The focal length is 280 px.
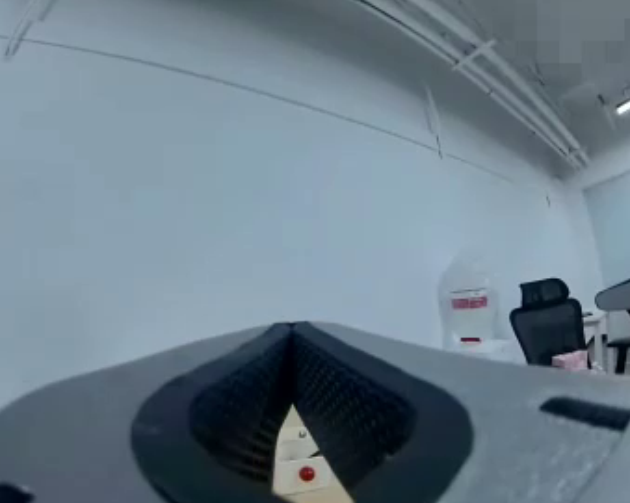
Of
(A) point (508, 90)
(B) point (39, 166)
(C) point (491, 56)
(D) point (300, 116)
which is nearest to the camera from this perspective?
(B) point (39, 166)

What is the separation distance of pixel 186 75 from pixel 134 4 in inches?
23.06

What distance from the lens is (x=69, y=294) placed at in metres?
0.755

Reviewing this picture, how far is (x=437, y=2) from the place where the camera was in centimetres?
132.2

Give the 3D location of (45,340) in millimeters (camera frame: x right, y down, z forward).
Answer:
(-856, 345, 697)

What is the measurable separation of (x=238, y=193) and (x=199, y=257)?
0.308m

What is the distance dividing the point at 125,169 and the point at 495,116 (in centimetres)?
378.1

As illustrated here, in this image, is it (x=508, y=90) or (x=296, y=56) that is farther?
(x=508, y=90)

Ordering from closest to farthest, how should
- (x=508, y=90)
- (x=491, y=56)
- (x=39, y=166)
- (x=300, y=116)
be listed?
1. (x=39, y=166)
2. (x=300, y=116)
3. (x=491, y=56)
4. (x=508, y=90)

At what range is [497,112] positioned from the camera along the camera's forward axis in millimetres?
2943

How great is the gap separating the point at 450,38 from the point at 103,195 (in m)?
2.359

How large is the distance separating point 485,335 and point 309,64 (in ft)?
6.177

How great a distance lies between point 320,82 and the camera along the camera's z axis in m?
1.474

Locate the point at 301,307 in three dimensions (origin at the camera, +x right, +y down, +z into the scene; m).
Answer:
(-0.052, 0.234, 1.193)

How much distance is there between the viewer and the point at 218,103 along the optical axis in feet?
3.663

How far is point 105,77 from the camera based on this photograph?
84.9 cm

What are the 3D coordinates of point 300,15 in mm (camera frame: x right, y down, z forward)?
(-72, -1623, 1510)

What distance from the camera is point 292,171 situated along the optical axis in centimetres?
126.7

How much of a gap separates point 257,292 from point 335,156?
803mm

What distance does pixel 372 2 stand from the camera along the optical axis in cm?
126.0

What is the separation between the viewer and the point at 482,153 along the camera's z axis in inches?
93.84

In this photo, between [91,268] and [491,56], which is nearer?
[91,268]

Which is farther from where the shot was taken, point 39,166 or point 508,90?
point 508,90
